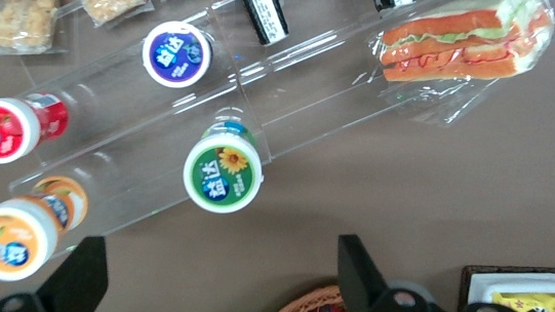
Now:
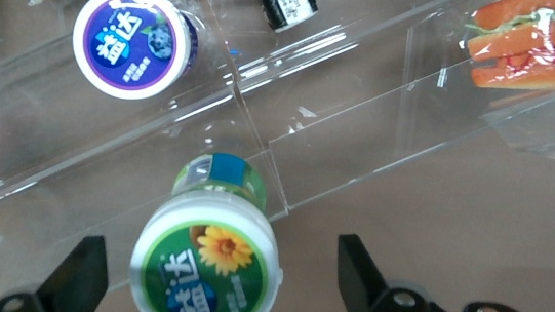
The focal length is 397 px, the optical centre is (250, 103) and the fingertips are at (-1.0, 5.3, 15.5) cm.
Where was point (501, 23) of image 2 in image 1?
[394, 42]
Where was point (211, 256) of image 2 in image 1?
[226, 163]
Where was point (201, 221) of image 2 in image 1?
[221, 145]
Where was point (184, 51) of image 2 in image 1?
[207, 59]
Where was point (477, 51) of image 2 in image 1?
[384, 58]
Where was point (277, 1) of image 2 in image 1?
[263, 28]
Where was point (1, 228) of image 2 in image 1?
[91, 169]
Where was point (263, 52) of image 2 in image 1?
[257, 58]
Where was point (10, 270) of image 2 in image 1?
[96, 196]
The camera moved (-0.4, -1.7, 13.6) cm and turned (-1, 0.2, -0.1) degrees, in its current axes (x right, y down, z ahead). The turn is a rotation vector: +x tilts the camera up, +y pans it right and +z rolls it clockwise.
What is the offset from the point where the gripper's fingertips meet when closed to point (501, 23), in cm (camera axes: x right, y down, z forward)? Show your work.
In image 1: (394, 42)
Lens distortion: small
With the camera's turn undone = (394, 42) rotated by (1, -0.2, 0.1) degrees = (393, 35)
Parallax in x = 393 − 501 = -108 px
Pixels from centre = 393 − 250 = 143 px
Depth = (focal length × move right − pixels from centre × move ahead) ÷ parallax = (397 × (-0.4) − 143 × 13.6) ÷ (-108) = (-158.8 − 1944.8) ÷ (-108) = -2103.6 ÷ (-108) = 19.5 cm
Right of the camera ≈ 12.5 cm
Down from the camera ≈ -4.0 cm
Offset = (right, down, depth) − fingertips = (12.5, -4.0, 19.5) − (-1.0, 5.3, 15.5) = (13.5, -9.3, 4.0) cm
Between the fingers? no
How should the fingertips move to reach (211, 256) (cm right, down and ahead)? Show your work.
In image 1: (226, 163)
Lens distortion: small
With the camera's turn undone = (226, 163) rotated by (1, -0.2, 0.1) degrees = (225, 156)
Parallax in y = 156 − 256 = -100 px
Pixels from centre = 156 − 103 = 53 px
Depth = (focal length × move down − pixels from centre × move ahead) ÷ parallax = (397 × (-1.7) − 53 × 13.6) ÷ (-100) = (-674.9 − 720.8) ÷ (-100) = -1395.7 ÷ (-100) = 14.0 cm
Right of the camera = (x − centre x) × depth ÷ focal length = (211 − 250) × 14.0 ÷ 397 = -1.4 cm
Down from the camera = (y − centre y) × depth ÷ focal length = (256 − 103) × 14.0 ÷ 397 = 5.4 cm
Offset = (right, down, depth) − fingertips = (-1.4, 5.4, 14.0) − (-1.0, 5.3, 15.5) = (-0.4, 0.1, -1.5) cm
Between the fingers? yes
